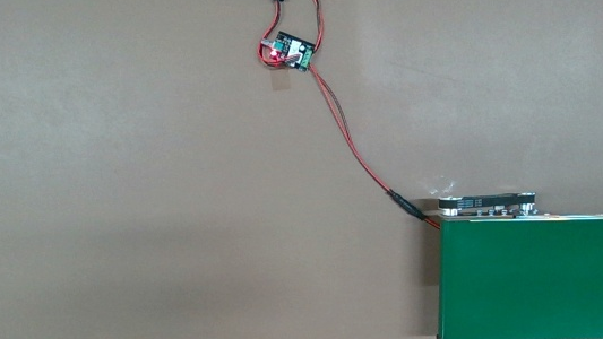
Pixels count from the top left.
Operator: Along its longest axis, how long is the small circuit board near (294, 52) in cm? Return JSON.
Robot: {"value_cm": 5.0}
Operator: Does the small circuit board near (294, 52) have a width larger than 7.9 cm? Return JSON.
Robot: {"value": false}
